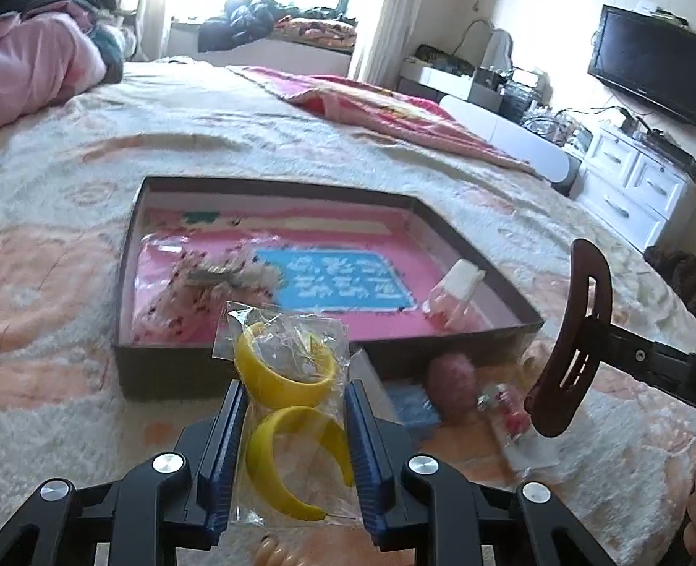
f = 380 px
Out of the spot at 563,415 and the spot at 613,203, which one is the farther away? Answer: the spot at 613,203
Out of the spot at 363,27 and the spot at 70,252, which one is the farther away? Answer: the spot at 363,27
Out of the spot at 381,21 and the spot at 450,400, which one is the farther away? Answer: the spot at 381,21
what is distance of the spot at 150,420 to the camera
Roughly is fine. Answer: 0.16 m
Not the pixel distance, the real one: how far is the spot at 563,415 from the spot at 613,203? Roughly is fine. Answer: 1.72 m
